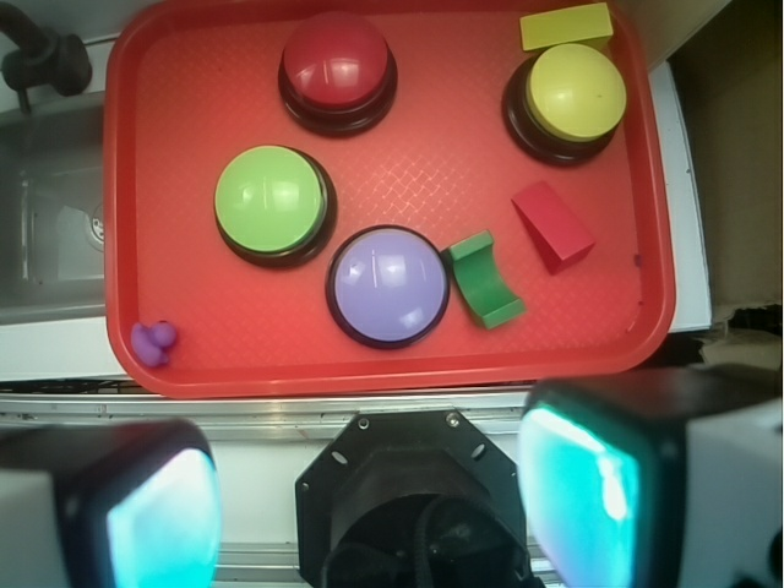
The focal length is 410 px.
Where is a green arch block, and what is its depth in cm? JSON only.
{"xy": [484, 279], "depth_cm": 29.2}
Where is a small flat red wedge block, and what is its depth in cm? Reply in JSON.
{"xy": [555, 226], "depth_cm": 28.9}
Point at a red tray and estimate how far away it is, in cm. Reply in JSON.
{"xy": [430, 147], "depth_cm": 30.6}
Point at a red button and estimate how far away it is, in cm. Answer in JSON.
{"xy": [338, 63], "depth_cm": 27.3}
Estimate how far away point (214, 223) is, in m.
0.313
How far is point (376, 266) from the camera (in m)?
0.270
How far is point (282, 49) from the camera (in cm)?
31.1
